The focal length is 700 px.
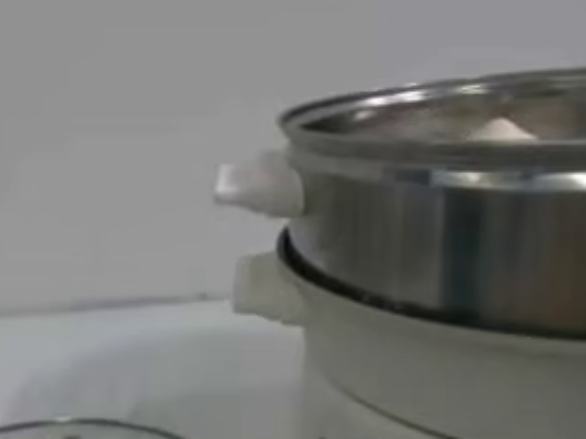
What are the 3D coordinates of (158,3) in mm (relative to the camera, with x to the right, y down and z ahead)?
(-128, -203, 668)

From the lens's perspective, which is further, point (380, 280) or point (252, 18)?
point (252, 18)

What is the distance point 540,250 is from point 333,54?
45.9cm

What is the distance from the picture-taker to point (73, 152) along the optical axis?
690 mm

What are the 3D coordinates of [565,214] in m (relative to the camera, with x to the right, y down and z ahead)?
(0.092, -0.001, 0.269)

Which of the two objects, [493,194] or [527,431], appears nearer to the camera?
[493,194]

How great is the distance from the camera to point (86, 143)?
2.263 feet

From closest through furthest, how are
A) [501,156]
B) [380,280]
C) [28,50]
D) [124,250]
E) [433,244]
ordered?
[501,156] < [433,244] < [380,280] < [28,50] < [124,250]

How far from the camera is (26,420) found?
19.76 inches

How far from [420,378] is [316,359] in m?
0.077

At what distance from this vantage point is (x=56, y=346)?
0.636 metres

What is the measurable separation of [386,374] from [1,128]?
50.7 centimetres

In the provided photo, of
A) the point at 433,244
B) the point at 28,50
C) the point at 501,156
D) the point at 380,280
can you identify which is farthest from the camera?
the point at 28,50

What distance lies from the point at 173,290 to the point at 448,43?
0.357 meters

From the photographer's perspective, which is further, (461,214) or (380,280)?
(380,280)

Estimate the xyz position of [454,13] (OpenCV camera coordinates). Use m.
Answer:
(0.141, -0.185, 0.704)

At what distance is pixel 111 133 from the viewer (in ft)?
2.265

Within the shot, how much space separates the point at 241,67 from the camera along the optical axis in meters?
0.693

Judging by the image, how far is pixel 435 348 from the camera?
1.010 feet

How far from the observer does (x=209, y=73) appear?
690 millimetres

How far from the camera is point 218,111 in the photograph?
0.700 m

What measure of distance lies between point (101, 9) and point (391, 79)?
28.3cm

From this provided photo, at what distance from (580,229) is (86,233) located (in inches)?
21.35
